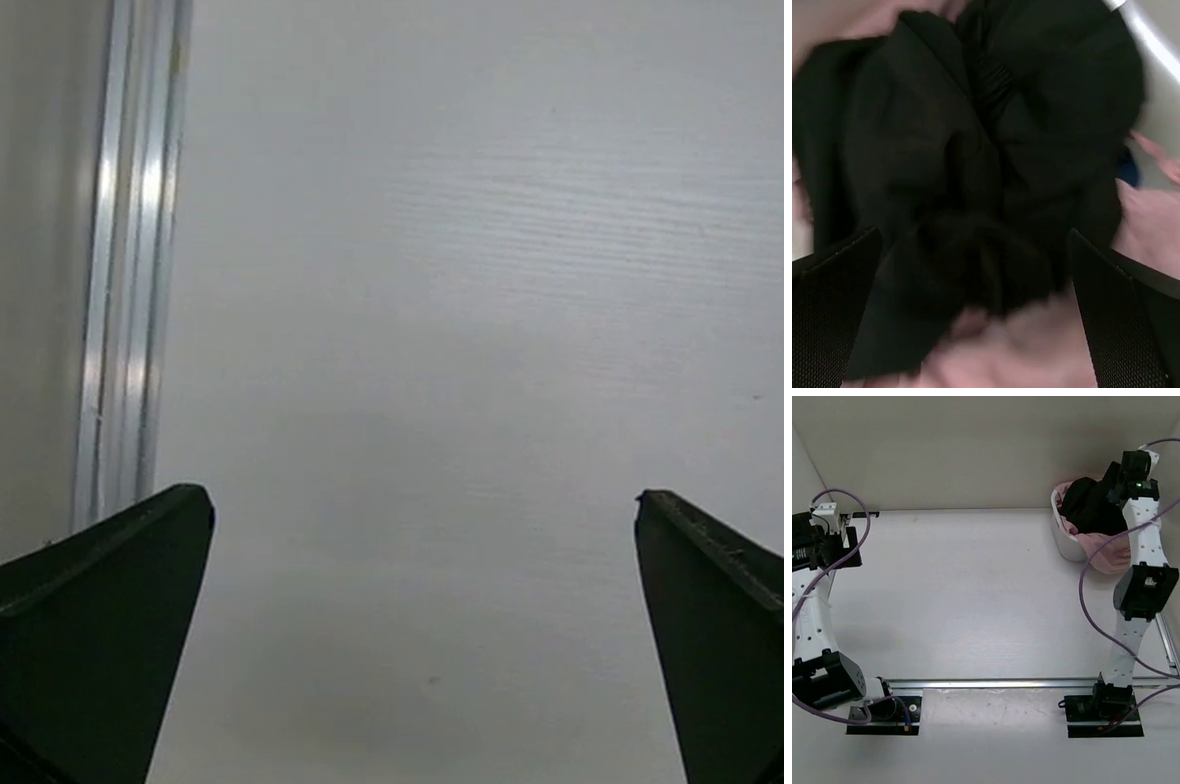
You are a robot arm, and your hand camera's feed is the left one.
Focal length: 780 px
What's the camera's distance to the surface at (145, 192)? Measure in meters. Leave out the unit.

0.417

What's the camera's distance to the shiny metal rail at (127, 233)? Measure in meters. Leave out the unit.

0.421

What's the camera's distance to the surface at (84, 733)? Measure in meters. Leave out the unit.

0.103

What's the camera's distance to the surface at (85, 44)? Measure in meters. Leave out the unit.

0.424

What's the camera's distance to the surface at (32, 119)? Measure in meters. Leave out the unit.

0.402

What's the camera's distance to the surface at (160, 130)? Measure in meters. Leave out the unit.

0.412

